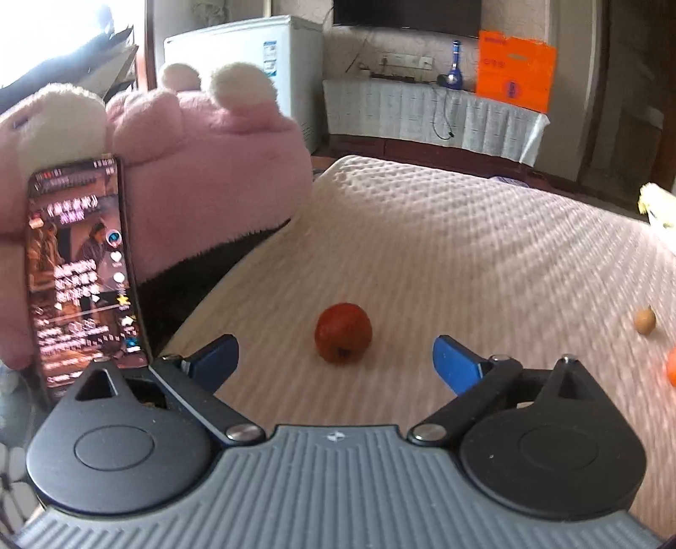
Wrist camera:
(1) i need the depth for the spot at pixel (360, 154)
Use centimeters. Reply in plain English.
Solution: Looks like 176.3 cm.
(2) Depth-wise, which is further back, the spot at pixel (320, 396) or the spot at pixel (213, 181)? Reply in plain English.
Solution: Looks like the spot at pixel (213, 181).
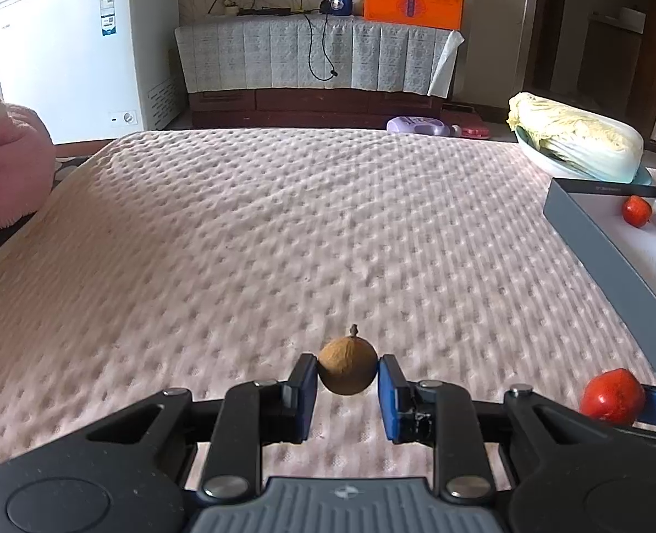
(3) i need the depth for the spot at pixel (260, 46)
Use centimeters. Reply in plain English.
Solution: Looks like 157.4 cm.
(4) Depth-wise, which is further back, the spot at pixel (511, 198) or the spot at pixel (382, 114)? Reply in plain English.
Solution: Looks like the spot at pixel (382, 114).
